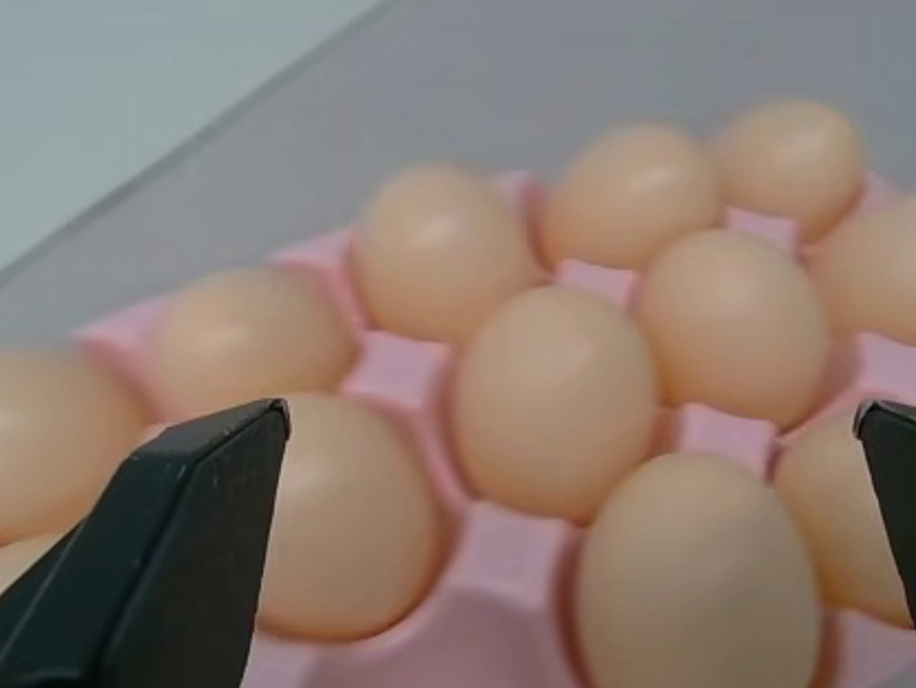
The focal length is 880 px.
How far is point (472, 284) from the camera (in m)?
0.180
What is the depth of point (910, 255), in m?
0.184
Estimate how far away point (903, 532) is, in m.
0.094
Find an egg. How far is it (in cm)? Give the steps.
Pixel: (695, 609)
Edges: (582, 665), (803, 554)
Size in the image = sqrt((803 - 582)^2 + (665 - 554)^2) = 247 px
Actual size ≈ 3.9 cm
Depth = focal length * actual size / size in the image = 880 * 3.9 / 247 = 13.9 cm
